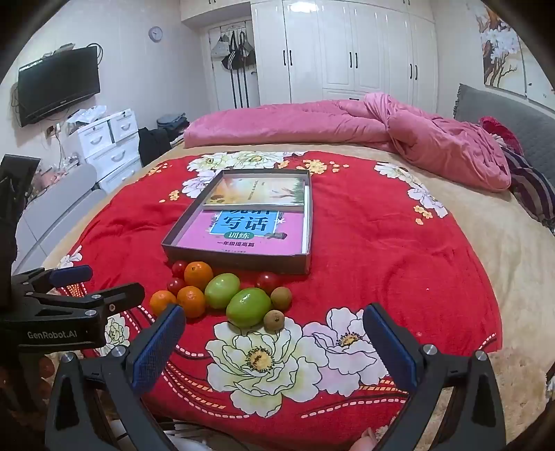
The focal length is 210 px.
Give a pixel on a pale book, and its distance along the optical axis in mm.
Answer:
(257,193), 454 mm

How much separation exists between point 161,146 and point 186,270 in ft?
5.667

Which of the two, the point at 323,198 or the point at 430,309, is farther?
the point at 323,198

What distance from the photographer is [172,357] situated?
0.208 meters

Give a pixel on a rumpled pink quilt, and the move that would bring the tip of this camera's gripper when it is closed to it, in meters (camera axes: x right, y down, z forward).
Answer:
[416,135], offset (0.456, -0.382, 0.381)

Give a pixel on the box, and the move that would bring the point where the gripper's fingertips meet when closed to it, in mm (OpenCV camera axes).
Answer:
[243, 260], offset (-44, -13, 155)

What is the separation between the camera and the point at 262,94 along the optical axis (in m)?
2.272

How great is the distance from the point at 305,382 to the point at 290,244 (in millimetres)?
206

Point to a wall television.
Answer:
(59,85)

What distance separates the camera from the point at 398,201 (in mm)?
397

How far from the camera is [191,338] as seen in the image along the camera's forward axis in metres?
0.225

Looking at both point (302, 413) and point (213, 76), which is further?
point (213, 76)

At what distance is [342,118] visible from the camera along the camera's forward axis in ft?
2.490

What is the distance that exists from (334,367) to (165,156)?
40.88 inches

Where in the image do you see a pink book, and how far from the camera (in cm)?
[243, 231], 36.4 cm

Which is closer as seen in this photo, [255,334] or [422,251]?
[255,334]

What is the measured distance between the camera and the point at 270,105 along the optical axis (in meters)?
1.270

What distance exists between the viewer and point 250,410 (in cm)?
17.1

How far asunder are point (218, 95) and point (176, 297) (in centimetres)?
369.8

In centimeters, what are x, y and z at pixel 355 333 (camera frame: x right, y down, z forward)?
(8.8, 10.0, 20.7)

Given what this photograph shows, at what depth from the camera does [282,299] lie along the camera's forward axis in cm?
24.8

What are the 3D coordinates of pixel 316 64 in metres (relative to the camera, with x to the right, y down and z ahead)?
(0.508, -2.175, 1.877)
